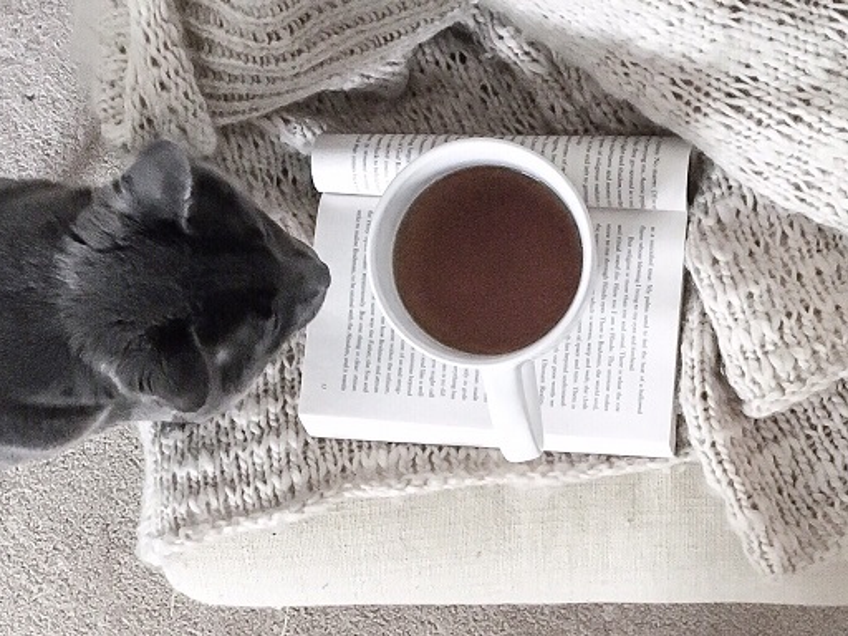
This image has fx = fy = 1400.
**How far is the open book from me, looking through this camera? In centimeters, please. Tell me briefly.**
I'd say 64.4 cm.

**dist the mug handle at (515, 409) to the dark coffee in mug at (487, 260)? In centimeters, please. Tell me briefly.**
Close to 7.4 cm.

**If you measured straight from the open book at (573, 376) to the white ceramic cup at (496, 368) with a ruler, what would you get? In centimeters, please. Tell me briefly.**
The distance is about 10.1 cm.

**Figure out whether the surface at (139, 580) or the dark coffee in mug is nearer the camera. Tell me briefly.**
The dark coffee in mug is closer.

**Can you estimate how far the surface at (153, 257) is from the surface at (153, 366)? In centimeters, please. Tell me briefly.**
I'd say 4.5 cm.

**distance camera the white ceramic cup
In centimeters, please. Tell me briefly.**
Depth: 54.8 cm.

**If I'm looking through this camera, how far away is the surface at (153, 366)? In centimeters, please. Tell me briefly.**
That's 53.6 cm.

